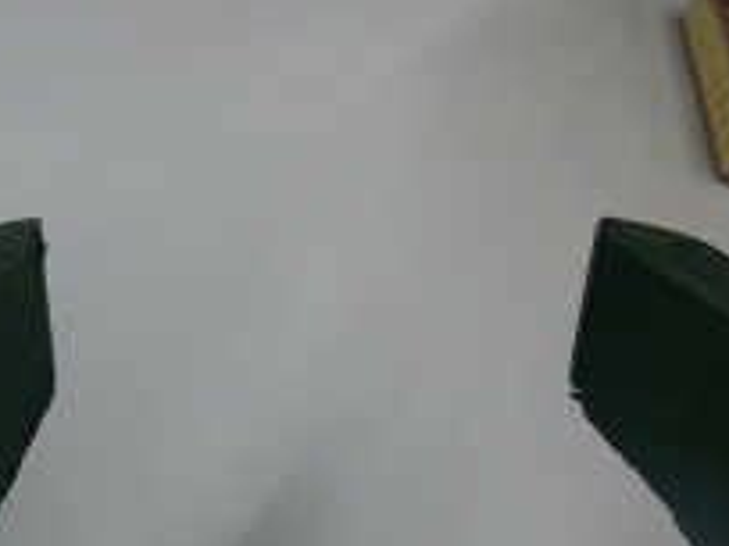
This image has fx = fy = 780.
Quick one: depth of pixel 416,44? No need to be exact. It's 12in away.
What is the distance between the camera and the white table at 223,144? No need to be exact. About 9in.
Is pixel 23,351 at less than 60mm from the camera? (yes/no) No
